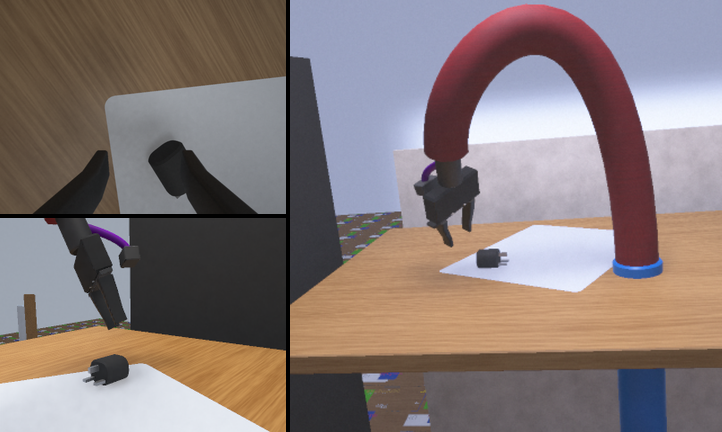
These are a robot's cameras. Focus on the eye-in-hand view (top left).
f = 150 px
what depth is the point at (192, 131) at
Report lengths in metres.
Looks like 0.196 metres.
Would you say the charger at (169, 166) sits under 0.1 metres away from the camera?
No.
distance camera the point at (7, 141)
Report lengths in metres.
The point at (7, 141) sits about 0.135 metres away.
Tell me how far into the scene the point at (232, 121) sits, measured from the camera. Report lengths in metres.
0.218 metres, roughly.
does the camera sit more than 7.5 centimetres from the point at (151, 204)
Yes.
